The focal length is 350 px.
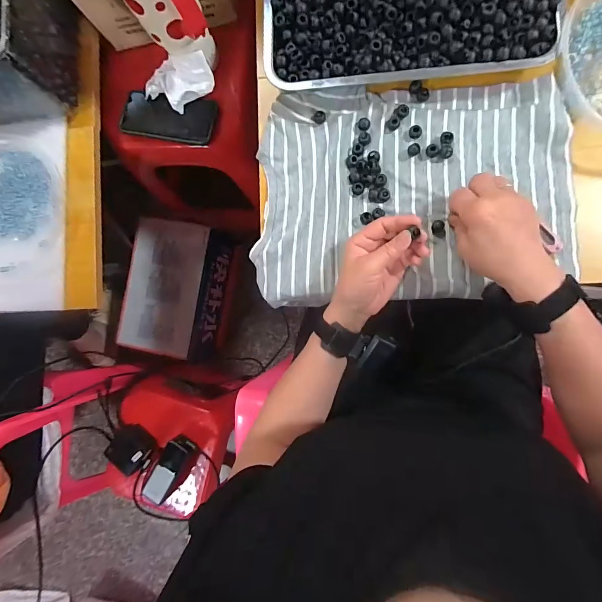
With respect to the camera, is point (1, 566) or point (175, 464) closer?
point (175, 464)

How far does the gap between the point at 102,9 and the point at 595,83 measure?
688mm

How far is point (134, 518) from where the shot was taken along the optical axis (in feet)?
3.39

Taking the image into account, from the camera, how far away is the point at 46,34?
0.52 metres

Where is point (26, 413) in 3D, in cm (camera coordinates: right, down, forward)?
(-51.6, 21.2, 65.6)

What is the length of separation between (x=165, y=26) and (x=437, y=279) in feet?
1.62

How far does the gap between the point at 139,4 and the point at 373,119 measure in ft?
1.07

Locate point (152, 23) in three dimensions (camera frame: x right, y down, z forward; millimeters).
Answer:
(-199, -373, 469)

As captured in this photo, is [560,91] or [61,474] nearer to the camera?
[560,91]

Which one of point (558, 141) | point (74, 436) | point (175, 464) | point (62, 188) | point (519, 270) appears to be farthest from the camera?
point (74, 436)

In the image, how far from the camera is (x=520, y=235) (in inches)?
13.59

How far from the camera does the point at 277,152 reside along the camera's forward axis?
1.540 feet

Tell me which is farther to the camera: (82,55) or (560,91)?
(82,55)

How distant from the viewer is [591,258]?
543mm

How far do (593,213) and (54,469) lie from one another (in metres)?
1.08

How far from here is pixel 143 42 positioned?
0.62 meters

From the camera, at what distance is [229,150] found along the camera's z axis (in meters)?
0.61

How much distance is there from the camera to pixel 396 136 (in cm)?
44.6

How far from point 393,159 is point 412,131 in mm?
39

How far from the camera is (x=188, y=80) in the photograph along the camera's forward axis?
55.9cm

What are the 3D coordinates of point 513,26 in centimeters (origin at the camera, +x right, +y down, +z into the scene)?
(23.5, -30.4, 38.6)

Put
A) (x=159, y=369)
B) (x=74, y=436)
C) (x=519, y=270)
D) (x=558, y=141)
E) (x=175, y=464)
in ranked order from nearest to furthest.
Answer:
(x=519, y=270)
(x=558, y=141)
(x=175, y=464)
(x=159, y=369)
(x=74, y=436)

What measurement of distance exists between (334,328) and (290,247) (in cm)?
12.6
